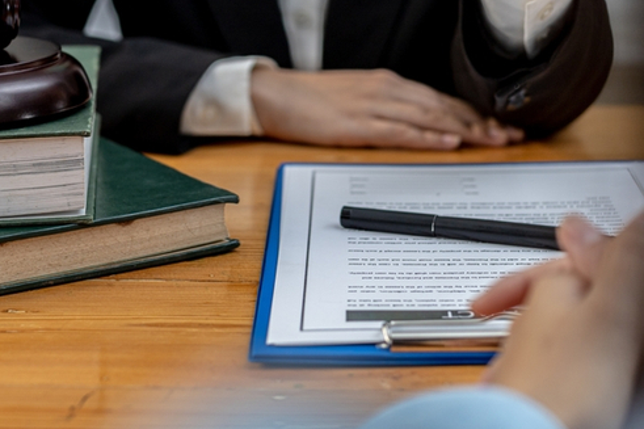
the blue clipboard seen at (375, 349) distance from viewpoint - 580 millimeters
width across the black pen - 11 millimeters
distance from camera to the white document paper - 653 millimeters
